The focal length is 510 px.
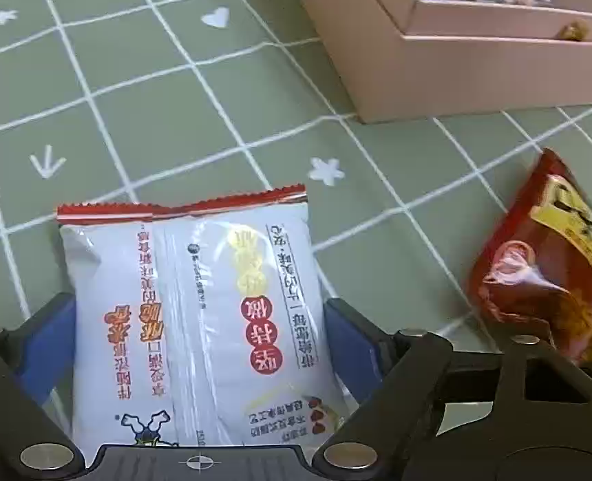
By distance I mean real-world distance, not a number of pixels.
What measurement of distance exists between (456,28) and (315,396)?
0.479ft

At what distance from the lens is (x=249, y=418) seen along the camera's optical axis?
0.447ft

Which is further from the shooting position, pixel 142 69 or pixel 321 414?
pixel 142 69

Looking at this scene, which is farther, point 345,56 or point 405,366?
point 345,56

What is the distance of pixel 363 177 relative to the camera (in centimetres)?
20.9

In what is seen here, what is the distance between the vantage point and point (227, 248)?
0.153m

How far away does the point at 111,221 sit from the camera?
14.9 cm

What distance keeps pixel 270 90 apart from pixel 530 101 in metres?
0.143

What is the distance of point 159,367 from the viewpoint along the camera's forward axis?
0.440 ft

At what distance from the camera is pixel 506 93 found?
0.238 m

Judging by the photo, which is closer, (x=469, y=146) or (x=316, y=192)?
(x=316, y=192)

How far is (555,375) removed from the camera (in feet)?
0.281

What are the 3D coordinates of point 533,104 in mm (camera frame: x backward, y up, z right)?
(-256, 69, 134)

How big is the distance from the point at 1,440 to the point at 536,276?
0.602ft

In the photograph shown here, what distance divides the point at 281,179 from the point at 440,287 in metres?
0.075

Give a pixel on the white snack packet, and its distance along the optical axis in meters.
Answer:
[197,321], 0.142 meters

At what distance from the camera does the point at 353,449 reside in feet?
0.221

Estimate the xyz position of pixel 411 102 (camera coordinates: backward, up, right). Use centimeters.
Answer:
(-22.0, 6.0, 5.3)
